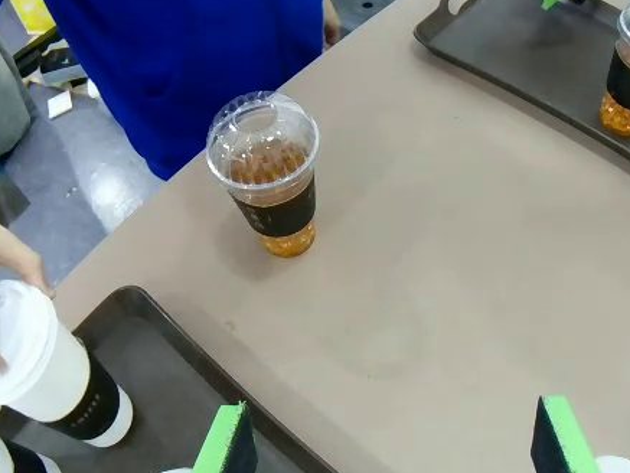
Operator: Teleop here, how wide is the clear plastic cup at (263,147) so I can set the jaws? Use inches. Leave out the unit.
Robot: 3.2
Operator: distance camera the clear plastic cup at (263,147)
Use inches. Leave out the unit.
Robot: 15.4
